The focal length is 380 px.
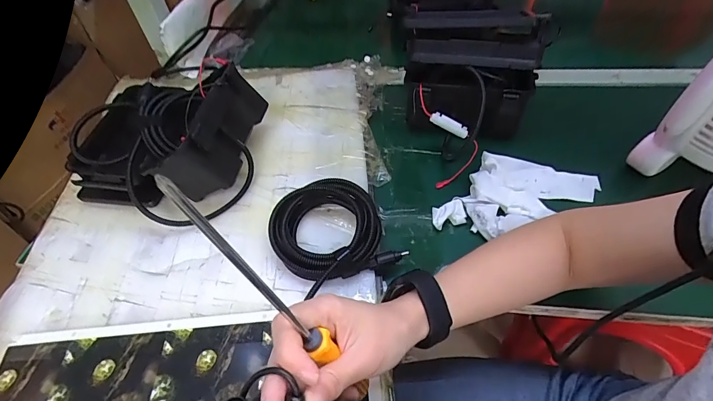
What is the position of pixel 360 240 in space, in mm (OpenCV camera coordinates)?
(5, 45, 426)

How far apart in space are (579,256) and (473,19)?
304mm

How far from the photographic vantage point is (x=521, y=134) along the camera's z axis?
58.9 centimetres

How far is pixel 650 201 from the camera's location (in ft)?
1.088

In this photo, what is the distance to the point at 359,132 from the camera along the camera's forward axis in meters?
0.576

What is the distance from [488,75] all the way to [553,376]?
0.391m

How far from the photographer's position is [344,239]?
0.462m

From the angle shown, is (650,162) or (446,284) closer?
(446,284)

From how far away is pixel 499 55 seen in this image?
478 mm

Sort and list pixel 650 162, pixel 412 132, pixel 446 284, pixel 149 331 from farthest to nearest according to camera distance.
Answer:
pixel 412 132, pixel 650 162, pixel 149 331, pixel 446 284

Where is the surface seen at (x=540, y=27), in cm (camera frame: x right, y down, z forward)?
(22.2, -20.8, 46.1)

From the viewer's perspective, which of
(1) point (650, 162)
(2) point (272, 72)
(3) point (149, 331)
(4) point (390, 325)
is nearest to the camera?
(4) point (390, 325)

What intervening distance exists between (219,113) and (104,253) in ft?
0.741

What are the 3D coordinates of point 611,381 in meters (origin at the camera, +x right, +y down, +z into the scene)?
(0.308, 0.219, 0.461)

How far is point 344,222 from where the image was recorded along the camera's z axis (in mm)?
475

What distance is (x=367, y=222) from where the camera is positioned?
1.431 feet

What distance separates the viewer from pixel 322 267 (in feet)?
1.360

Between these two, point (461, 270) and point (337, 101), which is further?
point (337, 101)

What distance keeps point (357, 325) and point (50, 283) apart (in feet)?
1.342

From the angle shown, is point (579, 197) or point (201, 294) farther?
point (579, 197)

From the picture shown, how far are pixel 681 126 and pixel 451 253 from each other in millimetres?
277

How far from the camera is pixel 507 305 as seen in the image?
36.0cm

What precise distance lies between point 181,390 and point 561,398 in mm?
424
